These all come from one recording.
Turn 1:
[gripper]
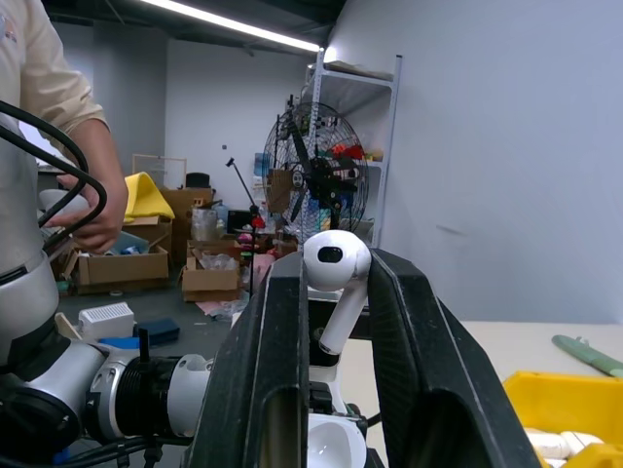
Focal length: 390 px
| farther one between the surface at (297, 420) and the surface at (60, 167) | the surface at (60, 167) |
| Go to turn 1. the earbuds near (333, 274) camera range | 0.098 metres |
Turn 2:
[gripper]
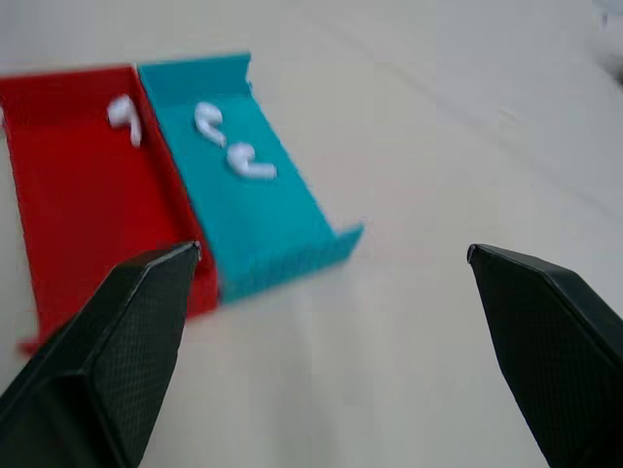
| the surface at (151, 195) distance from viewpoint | 0.234 metres |
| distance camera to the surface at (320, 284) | 0.220 metres |
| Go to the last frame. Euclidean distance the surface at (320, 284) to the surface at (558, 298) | 0.159 metres |
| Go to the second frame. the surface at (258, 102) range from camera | 0.300 metres |
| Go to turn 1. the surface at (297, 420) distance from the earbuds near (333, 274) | 0.045 metres |
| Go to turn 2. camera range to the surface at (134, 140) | 0.253 metres |
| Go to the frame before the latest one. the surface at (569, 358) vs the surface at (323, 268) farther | the surface at (569, 358) |
